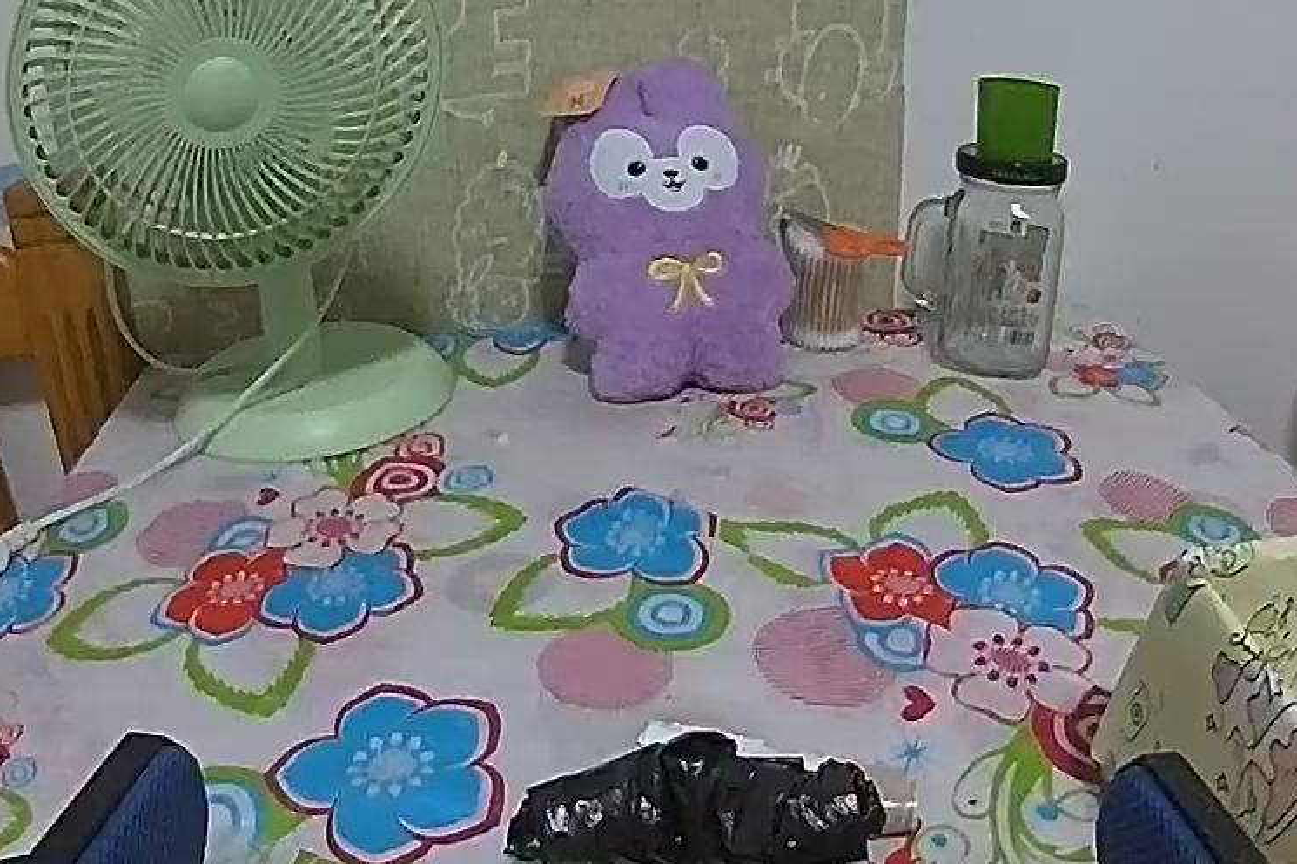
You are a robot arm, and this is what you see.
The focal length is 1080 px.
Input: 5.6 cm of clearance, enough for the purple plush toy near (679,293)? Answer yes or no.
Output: No.
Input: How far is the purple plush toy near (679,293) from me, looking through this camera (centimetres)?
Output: 62.6 cm.
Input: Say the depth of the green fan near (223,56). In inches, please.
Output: 17.4 in.
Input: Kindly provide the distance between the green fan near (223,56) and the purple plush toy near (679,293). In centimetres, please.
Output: 29.5 cm.
